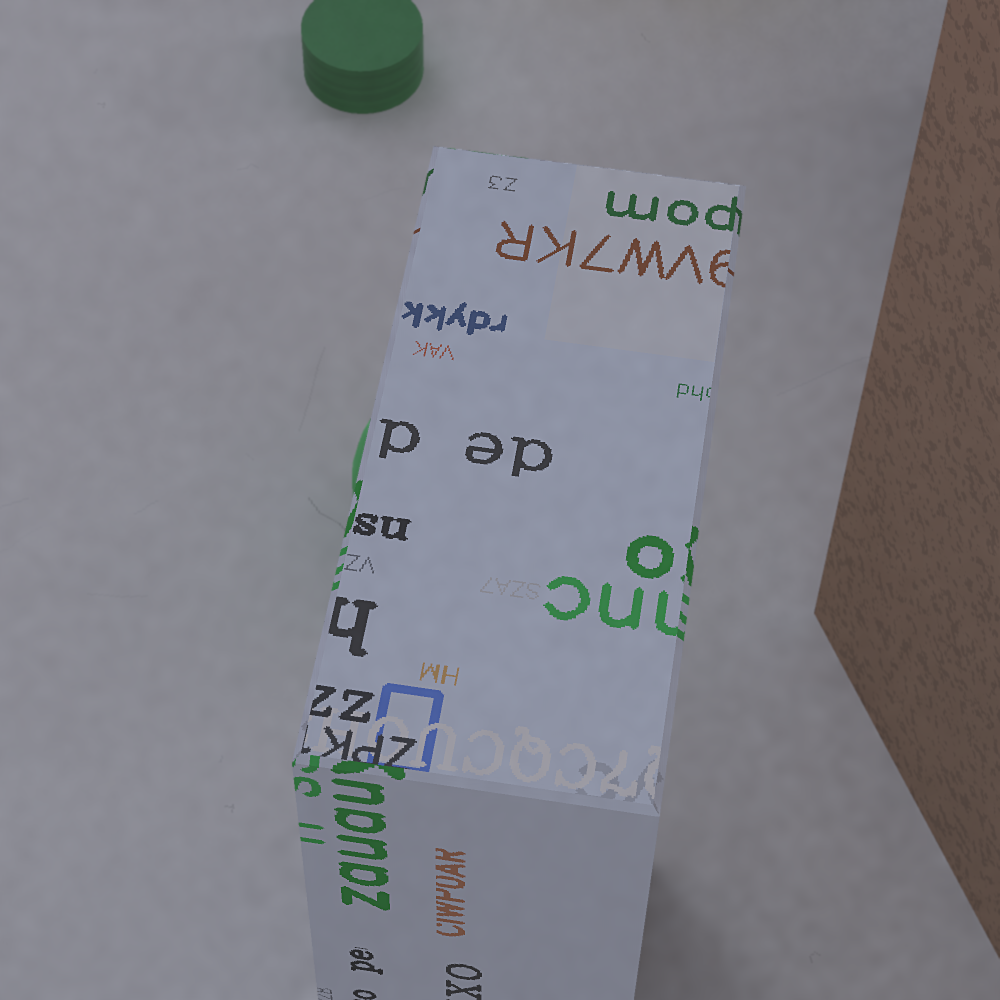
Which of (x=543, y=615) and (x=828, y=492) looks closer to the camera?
(x=543, y=615)

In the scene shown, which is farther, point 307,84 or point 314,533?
point 307,84

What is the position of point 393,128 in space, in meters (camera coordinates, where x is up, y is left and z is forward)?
(0.079, 0.023, 0.549)

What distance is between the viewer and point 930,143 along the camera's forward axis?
371mm

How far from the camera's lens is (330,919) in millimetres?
292

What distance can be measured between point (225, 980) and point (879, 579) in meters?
0.131

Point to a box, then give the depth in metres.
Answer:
(516, 587), 0.273 metres

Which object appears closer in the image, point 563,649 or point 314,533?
point 563,649

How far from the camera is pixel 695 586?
0.486 m

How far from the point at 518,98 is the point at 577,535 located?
0.292 metres

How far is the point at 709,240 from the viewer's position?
0.300m

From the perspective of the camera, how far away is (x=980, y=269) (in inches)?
14.46

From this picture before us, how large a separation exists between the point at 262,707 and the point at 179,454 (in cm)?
5.9

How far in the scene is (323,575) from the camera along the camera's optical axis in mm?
486

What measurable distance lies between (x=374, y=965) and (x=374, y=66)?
28.1 cm

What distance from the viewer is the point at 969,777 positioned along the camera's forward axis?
432 mm

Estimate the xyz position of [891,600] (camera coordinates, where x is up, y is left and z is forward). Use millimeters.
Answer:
(-17, -67, 442)

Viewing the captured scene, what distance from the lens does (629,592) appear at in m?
0.273
